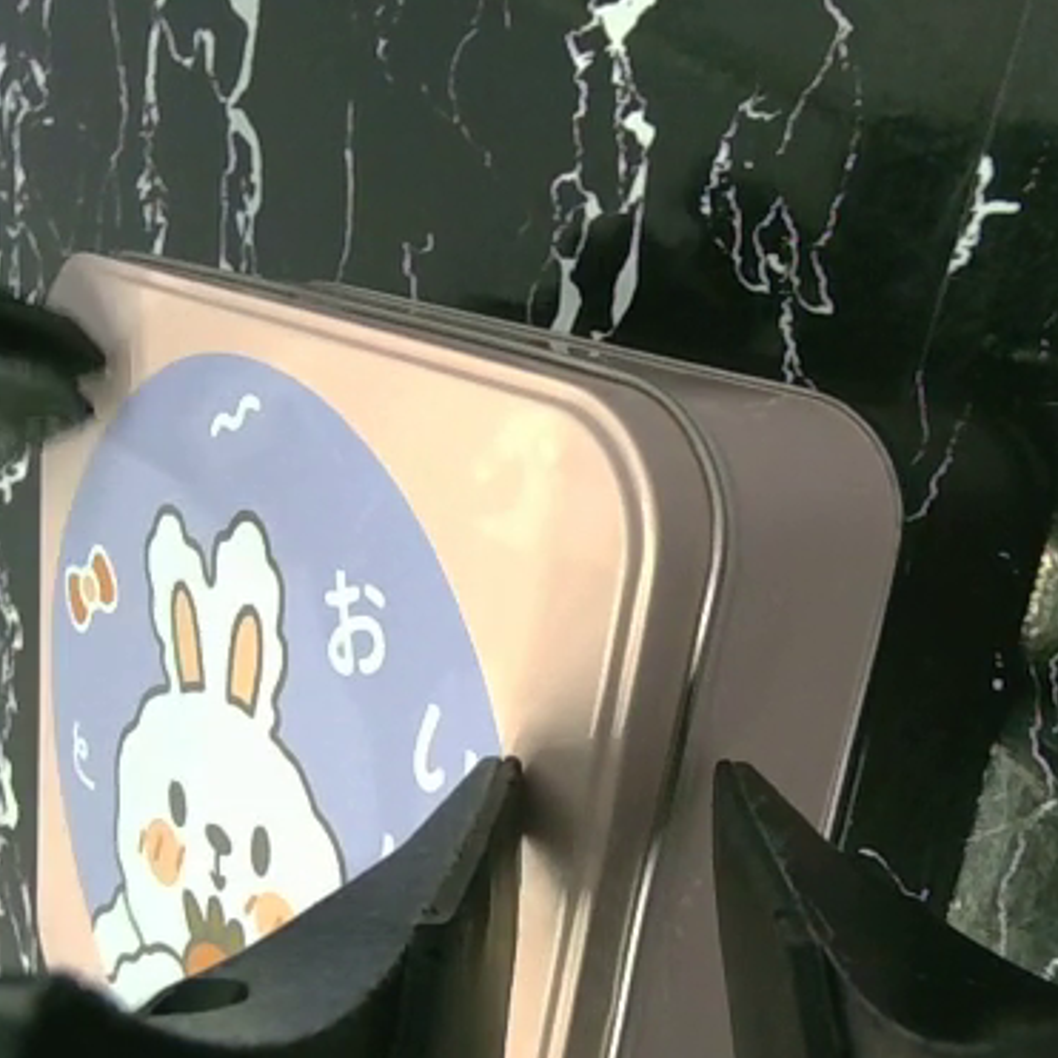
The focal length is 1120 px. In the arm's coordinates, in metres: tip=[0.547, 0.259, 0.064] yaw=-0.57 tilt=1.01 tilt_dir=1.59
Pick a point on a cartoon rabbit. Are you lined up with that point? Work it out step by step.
Cartoon rabbit: at (229, 851)
Spot straight below the gripper: (617, 782)
Gap right in the picture: about -0.091 m
Gap up in the picture: about -0.025 m
Picture right, in the arm's axes = (cos(yaw), sin(yaw)) = (cos(-0.57), sin(-0.57)) = (0.842, -0.540)
Picture up, in the arm's axes = (-sin(yaw), cos(yaw)) = (0.540, 0.842)
Move = gap right * picture right + gap up * picture up = -0.091 * (0.842, -0.540) + (-0.025) * (0.540, 0.842) = (-0.090, 0.028) m
Target = tip + move = (0.547, 0.259) + (-0.090, 0.028) = (0.457, 0.287) m
Length of the move = sqrt((-0.090)^2 + 0.028^2) = 0.094 m
Lined up (within 0.02 m)? 0.094 >= 0.02, so no
